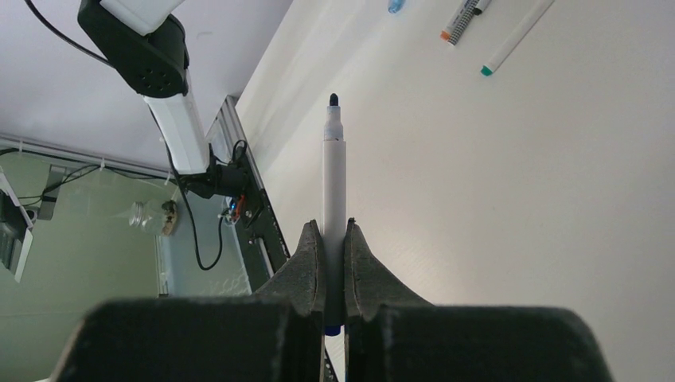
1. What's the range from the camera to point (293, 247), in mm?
570 millimetres
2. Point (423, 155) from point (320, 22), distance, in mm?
382 millimetres
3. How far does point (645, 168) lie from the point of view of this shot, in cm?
26 centimetres
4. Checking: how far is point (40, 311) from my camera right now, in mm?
1334 millimetres
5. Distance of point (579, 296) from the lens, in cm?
27 centimetres
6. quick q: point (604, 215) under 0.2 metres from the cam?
no
